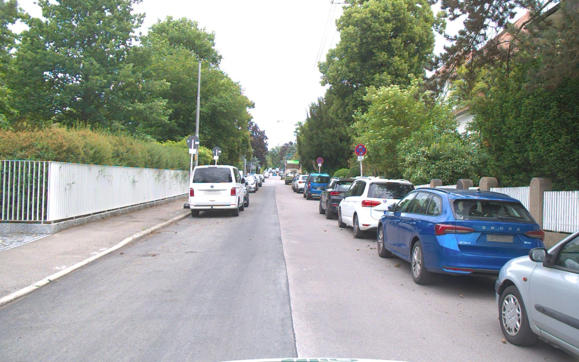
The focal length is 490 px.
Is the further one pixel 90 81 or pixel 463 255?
pixel 90 81

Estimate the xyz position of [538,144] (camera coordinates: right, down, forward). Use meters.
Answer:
(5.39, -0.71, 10.75)

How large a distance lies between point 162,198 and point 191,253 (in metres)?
14.7

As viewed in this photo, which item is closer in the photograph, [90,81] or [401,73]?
[90,81]

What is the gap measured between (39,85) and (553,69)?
26.1 metres

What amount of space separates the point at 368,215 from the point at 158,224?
21.1ft

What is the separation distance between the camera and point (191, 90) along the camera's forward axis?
36049 millimetres

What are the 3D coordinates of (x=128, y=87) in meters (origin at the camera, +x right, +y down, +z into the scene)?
(-9.31, -4.82, 27.27)

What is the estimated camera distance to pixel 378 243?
12.5 meters

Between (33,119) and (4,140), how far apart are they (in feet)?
56.6

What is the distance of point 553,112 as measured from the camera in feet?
33.5

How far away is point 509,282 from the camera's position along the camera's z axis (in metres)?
5.13

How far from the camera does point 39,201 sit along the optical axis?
39.6 feet

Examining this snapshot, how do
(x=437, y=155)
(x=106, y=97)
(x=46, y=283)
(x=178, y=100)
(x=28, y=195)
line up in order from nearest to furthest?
(x=46, y=283), (x=28, y=195), (x=437, y=155), (x=106, y=97), (x=178, y=100)

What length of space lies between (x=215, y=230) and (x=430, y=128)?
12071 mm

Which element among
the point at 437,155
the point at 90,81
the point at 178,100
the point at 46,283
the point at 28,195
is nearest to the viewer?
the point at 46,283

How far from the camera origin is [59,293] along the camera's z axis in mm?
6835

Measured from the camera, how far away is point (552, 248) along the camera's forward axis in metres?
4.32

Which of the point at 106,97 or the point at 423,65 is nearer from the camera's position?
the point at 423,65

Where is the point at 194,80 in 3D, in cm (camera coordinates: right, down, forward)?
(-748, -701, 3652)

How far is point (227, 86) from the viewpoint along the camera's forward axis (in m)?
41.9

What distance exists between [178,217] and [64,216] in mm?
5261

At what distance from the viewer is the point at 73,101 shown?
2451cm
